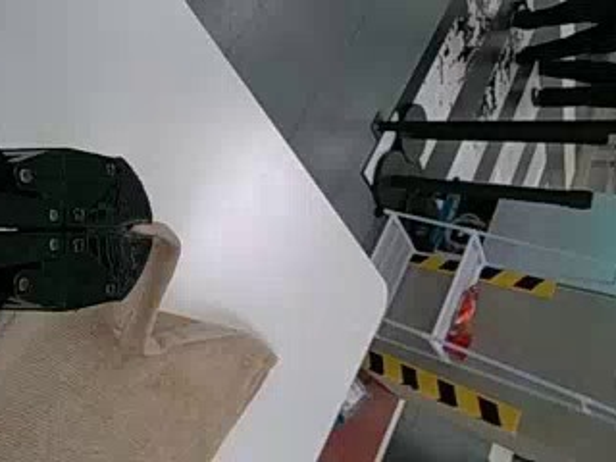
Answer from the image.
Does the spot at pixel column 545, row 154 sit beyond the 10 m mark from the camera? True or false?
Answer:
false
distance from the towel @ column 104, row 384 to the spot at pixel column 147, row 137 in metres? It may not be in the frame, in which case answer "n/a".
Answer:
~0.18 m
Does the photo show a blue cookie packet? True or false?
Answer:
false
What is the Euclidean distance between the spot at pixel column 489, row 153 and the spot at pixel column 432, row 160 in metres?
Answer:
~1.08 m
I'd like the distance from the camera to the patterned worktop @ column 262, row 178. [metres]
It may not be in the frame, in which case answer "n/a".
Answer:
n/a
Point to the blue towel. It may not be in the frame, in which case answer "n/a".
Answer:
n/a
